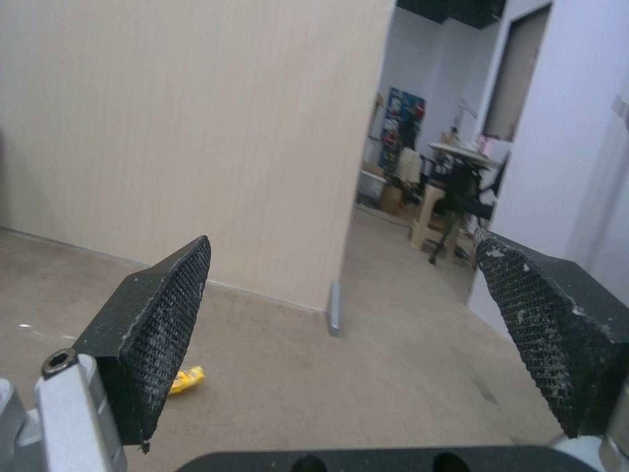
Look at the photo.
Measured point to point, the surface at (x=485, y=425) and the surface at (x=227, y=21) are forty-eight inches apart.
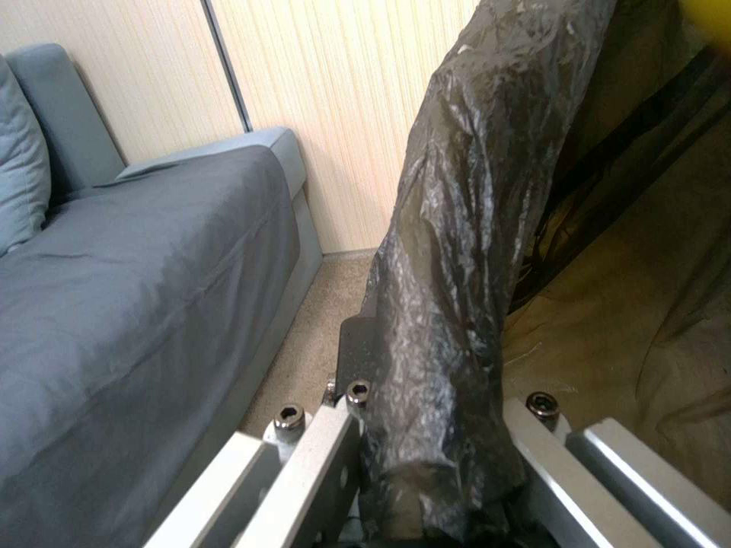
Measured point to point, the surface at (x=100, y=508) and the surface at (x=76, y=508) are one inch apart.
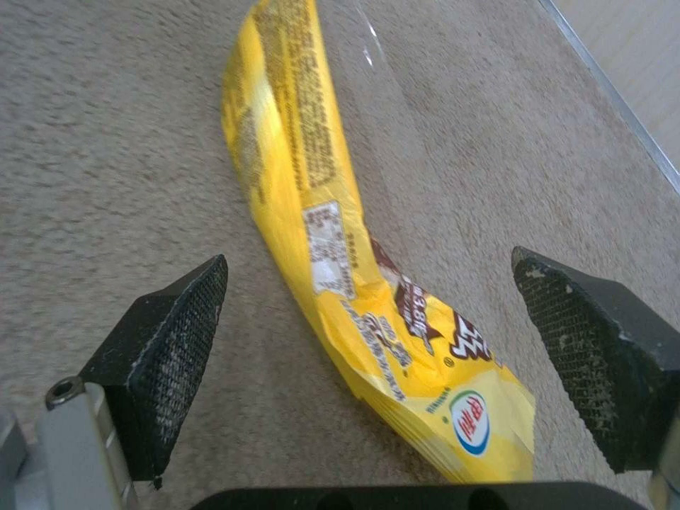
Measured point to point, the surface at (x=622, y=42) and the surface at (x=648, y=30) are one inch apart.
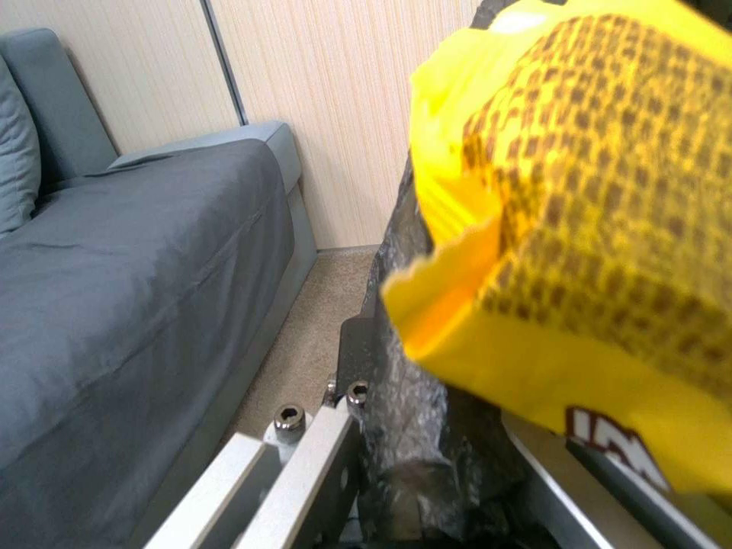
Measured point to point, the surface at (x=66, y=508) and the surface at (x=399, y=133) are twenty-seven inches apart.
